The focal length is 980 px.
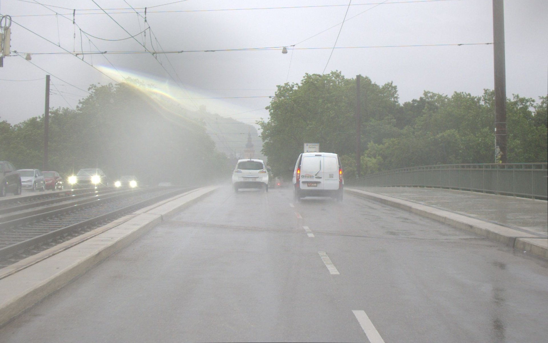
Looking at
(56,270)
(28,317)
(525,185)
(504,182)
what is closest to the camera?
(28,317)

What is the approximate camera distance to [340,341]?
8.16 metres

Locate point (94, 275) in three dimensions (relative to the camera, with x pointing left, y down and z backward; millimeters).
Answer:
(2290, 1377, -12576)

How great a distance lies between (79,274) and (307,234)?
26.9 feet

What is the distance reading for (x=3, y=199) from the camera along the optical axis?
33.3 m

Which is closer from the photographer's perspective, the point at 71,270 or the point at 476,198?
the point at 71,270

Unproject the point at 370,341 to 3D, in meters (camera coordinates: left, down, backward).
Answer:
(-0.83, 1.46, -8.27)

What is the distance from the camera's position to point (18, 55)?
38.5 metres

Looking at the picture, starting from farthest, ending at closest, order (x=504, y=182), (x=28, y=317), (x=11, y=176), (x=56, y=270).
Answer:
(x=11, y=176), (x=504, y=182), (x=56, y=270), (x=28, y=317)

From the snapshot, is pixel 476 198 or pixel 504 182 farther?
pixel 476 198

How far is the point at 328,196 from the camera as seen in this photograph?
34.3 meters

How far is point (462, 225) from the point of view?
21.6m

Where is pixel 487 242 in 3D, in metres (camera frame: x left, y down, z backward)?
(-3.96, 1.36, -18.03)

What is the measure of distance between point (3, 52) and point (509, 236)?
26.2 metres

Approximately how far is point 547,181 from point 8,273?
23723 millimetres

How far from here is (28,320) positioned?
921 centimetres

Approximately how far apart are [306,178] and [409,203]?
476 centimetres

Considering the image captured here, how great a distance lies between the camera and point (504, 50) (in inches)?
1492

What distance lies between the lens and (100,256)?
13396 millimetres

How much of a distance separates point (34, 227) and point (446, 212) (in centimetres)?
1027

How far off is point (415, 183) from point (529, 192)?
1073 inches

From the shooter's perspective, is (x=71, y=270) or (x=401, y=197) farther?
(x=401, y=197)

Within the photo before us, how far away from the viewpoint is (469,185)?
4415 cm
